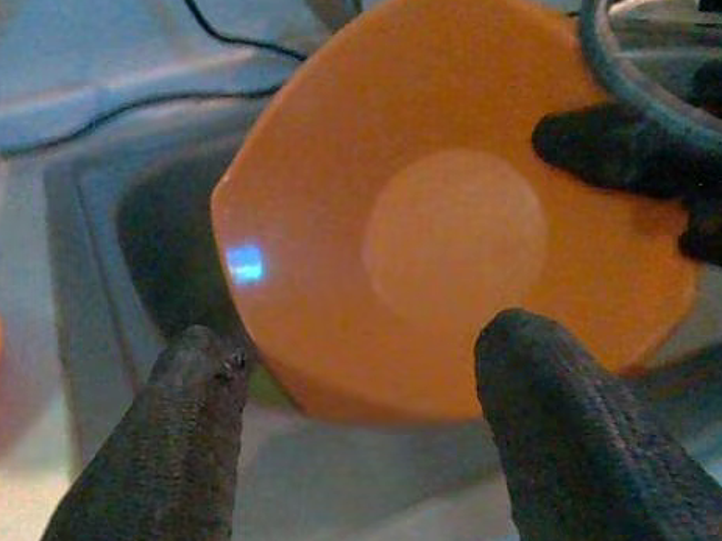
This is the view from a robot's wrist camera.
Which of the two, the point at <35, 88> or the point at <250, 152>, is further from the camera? The point at <35, 88>.
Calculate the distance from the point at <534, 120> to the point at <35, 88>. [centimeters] 39.0 centimeters.
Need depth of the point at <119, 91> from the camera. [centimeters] 49.8 centimeters.
